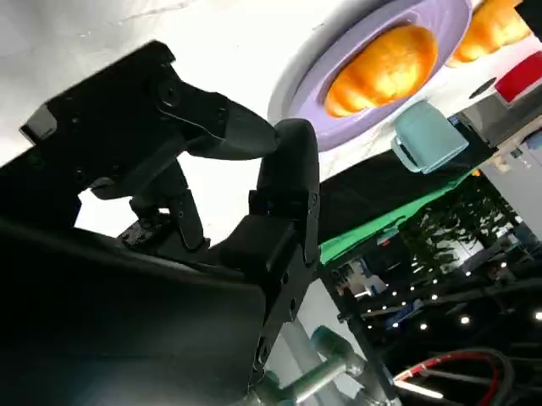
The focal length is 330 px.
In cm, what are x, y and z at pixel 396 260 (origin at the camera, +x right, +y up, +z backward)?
(120.9, -52.1, -319.4)

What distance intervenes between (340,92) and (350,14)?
0.224 feet

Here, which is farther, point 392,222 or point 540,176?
point 540,176

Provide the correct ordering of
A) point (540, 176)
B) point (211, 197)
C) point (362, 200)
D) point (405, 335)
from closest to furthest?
1. point (211, 197)
2. point (362, 200)
3. point (540, 176)
4. point (405, 335)

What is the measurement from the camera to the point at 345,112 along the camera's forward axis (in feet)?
1.05

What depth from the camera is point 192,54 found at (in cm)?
19.6

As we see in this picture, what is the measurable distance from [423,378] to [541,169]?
3.44 m

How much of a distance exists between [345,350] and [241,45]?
4.325 ft

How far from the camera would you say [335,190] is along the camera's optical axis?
1014 mm

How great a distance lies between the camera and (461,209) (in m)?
3.94

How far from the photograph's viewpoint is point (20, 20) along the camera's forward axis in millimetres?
134

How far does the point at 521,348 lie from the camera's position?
3856mm

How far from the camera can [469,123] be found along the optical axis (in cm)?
110.2

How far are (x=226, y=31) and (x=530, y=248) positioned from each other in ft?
15.95

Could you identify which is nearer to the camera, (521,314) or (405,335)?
(521,314)

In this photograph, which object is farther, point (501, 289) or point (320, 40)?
point (501, 289)

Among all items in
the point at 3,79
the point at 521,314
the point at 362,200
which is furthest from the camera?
the point at 521,314

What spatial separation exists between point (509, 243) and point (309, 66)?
477.8 centimetres

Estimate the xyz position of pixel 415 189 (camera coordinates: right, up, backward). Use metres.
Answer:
(0.441, 0.050, -1.013)

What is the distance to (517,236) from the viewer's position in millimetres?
3953

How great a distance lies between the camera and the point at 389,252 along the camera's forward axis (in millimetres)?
3226

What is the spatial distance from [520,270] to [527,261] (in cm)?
12.9

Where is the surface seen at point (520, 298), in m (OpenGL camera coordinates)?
(3.057, -1.132, -4.031)
